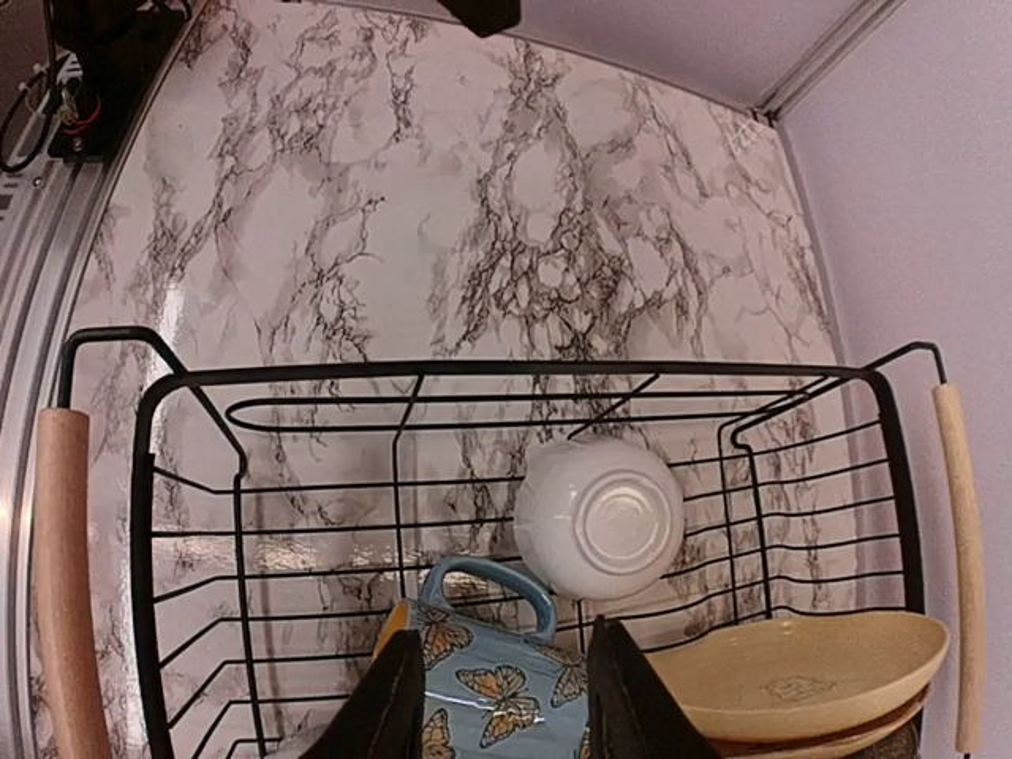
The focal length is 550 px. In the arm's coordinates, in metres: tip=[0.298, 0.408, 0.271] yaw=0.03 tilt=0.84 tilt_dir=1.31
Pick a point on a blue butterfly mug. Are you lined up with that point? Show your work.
Blue butterfly mug: at (503, 691)
Where the gripper would land if it went straight down: (376, 580)
Offset right in the image ≈ 0.051 m
Offset up in the image ≈ -0.050 m
Image right, in the arm's axes = (cos(yaw), sin(yaw)) = (cos(0.03), sin(0.03)) = (1.000, 0.030)
Image up, in the arm's axes = (-sin(yaw), cos(yaw)) = (-0.030, 1.000)
Move = offset right × image right + offset up × image up = 0.051 × (1.000, 0.030) + (-0.050) × (-0.030, 1.000) = (0.052, -0.048) m
New position = tip + move = (0.298, 0.408) + (0.052, -0.048) = (0.350, 0.360) m
Length of the move = √(0.052² + (-0.048)²) = 0.071 m
Lined up (within 0.02 m)? 0.071 ≥ 0.02, so no
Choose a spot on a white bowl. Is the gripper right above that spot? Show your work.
White bowl: at (598, 517)
Where the gripper would land if it went straight down: (376, 580)
Offset right in the image ≈ 0.115 m
Offset up in the image ≈ 0.039 m
Image right, in the arm's axes = (cos(yaw), sin(yaw)) = (cos(0.03), sin(0.03)) = (1.000, 0.030)
Image up, in the arm's axes = (-sin(yaw), cos(yaw)) = (-0.030, 1.000)
Move = offset right × image right + offset up × image up = 0.115 × (1.000, 0.030) + 0.039 × (-0.030, 1.000) = (0.114, 0.042) m
New position = tip + move = (0.298, 0.408) + (0.114, 0.042) = (0.412, 0.450) m
Length of the move = √(0.114² + 0.042²) = 0.121 m
Lined up (within 0.02 m)? 0.121 ≥ 0.02, so no
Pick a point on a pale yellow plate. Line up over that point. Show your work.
Pale yellow plate: at (778, 680)
Where the gripper would land if it went straight down: (376, 580)
Offset right in the image ≈ 0.231 m
Offset up in the image ≈ -0.075 m
Image right, in the arm's axes = (cos(yaw), sin(yaw)) = (cos(0.03), sin(0.03)) = (1.000, 0.030)
Image up, in the arm's axes = (-sin(yaw), cos(yaw)) = (-0.030, 1.000)
Move = offset right × image right + offset up × image up = 0.231 × (1.000, 0.030) + (-0.075) × (-0.030, 1.000) = (0.233, -0.068) m
New position = tip + move = (0.298, 0.408) + (0.233, -0.068) = (0.531, 0.340) m
Length of the move = √(0.233² + (-0.068)²) = 0.243 m
Lined up to begin with (within 0.02 m)? 0.243 ≥ 0.02, so no
